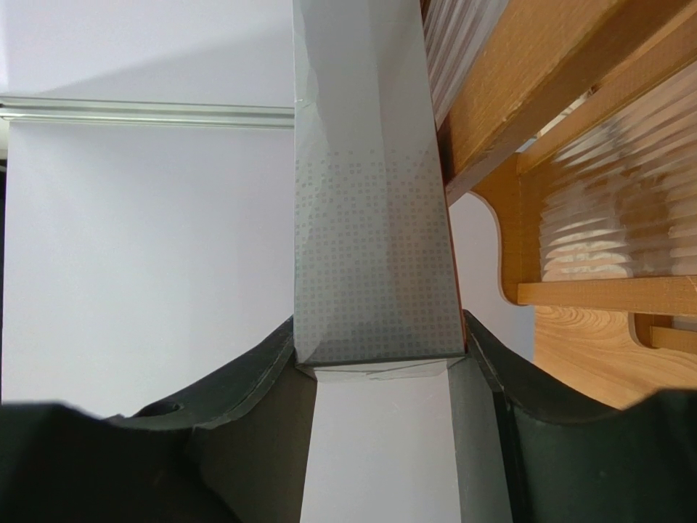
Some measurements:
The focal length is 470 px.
Input: What is the distance between the camera and the spot at column 128, row 120?
Options: 57.5 cm | 82.7 cm
Output: 82.7 cm
Input: Roughly how far is the spot at column 664, row 99 from the spot at column 395, row 38 in the actual scene?
Options: 45.5 cm | 22.6 cm | 11.3 cm | 91.5 cm
Output: 45.5 cm
Input: At what distance from the camera does the spot at column 395, row 38 appear?
Options: 13.0 cm | 23.4 cm
Output: 13.0 cm
Input: Tell me how far into the scene the spot at column 144, row 157 sits, measured from the camera.
Options: 21.2 cm | 42.3 cm | 84.4 cm
Output: 84.4 cm
Input: Depth to the spot at column 664, row 99, please.
Options: 23.2 cm | 168.0 cm | 86.9 cm | 44.9 cm
Output: 44.9 cm
Input: What's the camera depth reading for the spot at column 570, row 354?
Options: 65.8 cm | 125.2 cm
Output: 65.8 cm
Input: Compute the depth of the spot at column 108, row 299 in camera coordinates.
Options: 28.1 cm | 85.2 cm | 48.9 cm | 148.5 cm
Output: 85.2 cm
Input: For this image, is the spot at column 324, row 309 less than 5.3 cm away from the camera?
Options: Yes | No
Output: No
